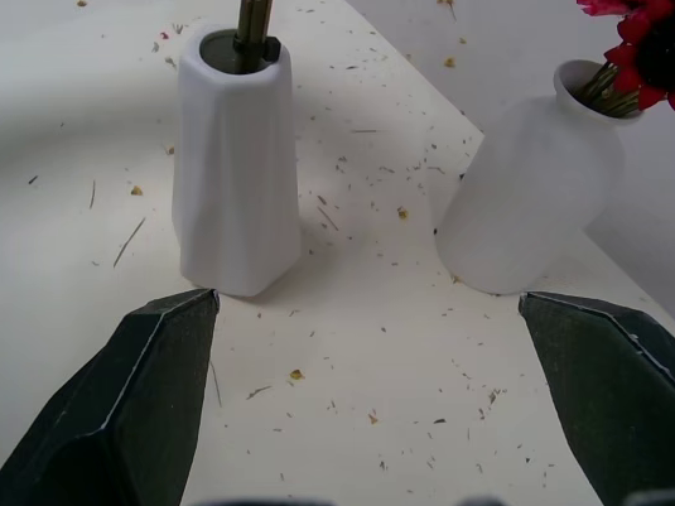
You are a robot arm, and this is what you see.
Is the spot at pixel (41, 280) farther from the camera than the spot at pixel (420, 250)? (yes/no)
No
The spot at pixel (399, 276) and the spot at pixel (472, 483): which of them is farther from the lens?
The spot at pixel (399, 276)
Is the spot at pixel (647, 275) more remote from the camera than the spot at pixel (550, 229)? (yes/no)
Yes
I want to know how far the spot at pixel (138, 73) is from the camera. Give it in cm. No need to be exact.
Approximately 39cm
Distance, the spot at pixel (647, 275) to the spot at pixel (420, 250) (cm)? No need to be exact.
Approximately 19cm
Estimate how far the spot at pixel (399, 276) lies from the spot at pixel (138, 73) in the physical scene. Give it in cm. No need to be exact.
Approximately 26cm
